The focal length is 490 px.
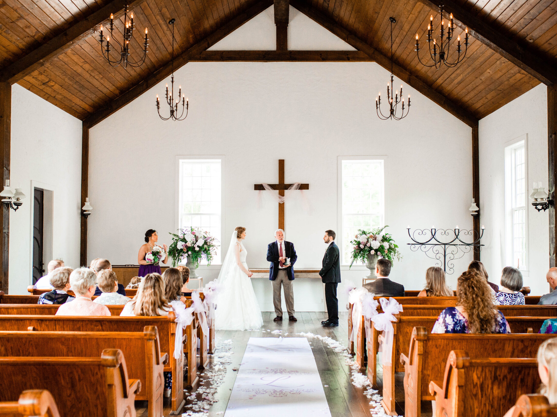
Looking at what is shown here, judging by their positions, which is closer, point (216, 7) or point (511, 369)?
point (511, 369)

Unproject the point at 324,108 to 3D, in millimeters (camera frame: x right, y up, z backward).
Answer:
(839, 1836, -8918)

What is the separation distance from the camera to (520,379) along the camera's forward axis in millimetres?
2391

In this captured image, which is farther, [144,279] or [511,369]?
[144,279]

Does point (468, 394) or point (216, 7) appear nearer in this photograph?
point (468, 394)

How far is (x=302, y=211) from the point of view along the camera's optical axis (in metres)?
8.85

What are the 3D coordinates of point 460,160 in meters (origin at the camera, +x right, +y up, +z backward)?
(3.32, 0.87, -8.83)

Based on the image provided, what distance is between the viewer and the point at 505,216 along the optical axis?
25.8ft

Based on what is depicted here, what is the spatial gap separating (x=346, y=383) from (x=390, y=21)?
5.67 m

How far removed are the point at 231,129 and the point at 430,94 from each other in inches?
145

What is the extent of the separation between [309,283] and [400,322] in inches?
189

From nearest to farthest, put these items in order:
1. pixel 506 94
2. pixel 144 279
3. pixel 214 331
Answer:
pixel 144 279
pixel 214 331
pixel 506 94

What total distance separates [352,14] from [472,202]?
13.0 ft

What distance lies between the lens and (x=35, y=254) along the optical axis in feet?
25.2

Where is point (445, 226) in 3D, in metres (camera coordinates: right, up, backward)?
(3.04, -0.33, -8.81)

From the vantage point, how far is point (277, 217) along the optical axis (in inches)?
349

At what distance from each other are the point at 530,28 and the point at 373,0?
244cm

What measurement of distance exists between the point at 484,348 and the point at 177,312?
2.22m

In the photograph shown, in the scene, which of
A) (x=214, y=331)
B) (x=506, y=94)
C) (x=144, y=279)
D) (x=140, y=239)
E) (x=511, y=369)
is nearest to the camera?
(x=511, y=369)

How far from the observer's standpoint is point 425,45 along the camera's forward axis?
299 inches

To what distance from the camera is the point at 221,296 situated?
724 cm

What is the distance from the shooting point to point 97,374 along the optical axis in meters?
2.40

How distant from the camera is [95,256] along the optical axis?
885cm
